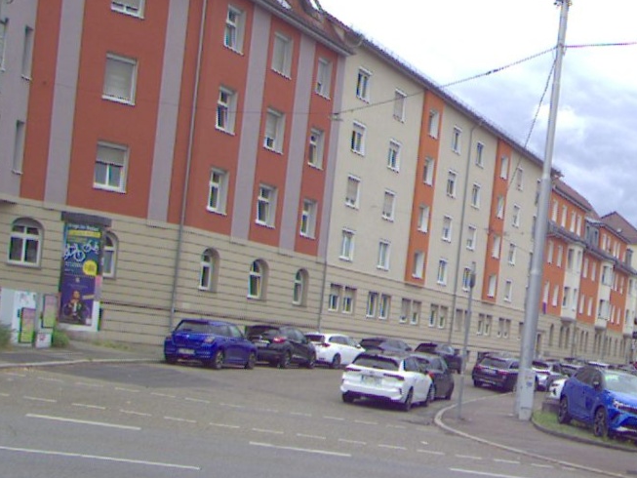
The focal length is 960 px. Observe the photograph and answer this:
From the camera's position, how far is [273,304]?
151 feet

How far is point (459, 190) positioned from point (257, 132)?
835 inches

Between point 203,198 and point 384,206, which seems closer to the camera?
point 203,198

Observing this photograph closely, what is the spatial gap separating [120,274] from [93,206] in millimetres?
2676

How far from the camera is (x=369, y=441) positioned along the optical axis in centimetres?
1724

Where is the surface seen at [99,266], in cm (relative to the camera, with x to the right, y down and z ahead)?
(-741, 104, 3552)

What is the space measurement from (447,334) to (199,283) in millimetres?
24108

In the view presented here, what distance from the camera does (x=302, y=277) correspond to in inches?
1910

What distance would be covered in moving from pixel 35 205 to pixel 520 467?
2687cm

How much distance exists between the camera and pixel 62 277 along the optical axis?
116ft

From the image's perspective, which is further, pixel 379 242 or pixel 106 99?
pixel 379 242

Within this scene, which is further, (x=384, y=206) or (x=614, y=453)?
(x=384, y=206)

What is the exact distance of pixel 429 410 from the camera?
27.1 m

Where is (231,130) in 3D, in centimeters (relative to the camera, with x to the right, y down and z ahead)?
(-351, -438, 4346)

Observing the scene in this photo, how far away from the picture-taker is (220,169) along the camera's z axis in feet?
141

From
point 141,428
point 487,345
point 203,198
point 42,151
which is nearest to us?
point 141,428

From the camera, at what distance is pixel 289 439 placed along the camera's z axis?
15.6 m

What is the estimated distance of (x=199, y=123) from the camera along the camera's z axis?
4161 cm

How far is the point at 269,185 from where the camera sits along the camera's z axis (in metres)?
45.6

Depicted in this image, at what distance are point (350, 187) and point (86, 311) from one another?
773 inches

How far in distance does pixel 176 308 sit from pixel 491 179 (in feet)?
104

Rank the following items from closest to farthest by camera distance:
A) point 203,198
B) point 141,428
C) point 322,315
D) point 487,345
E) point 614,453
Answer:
point 141,428
point 614,453
point 203,198
point 322,315
point 487,345

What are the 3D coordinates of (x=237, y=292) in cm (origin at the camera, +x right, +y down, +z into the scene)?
(-345, 232, 4381)
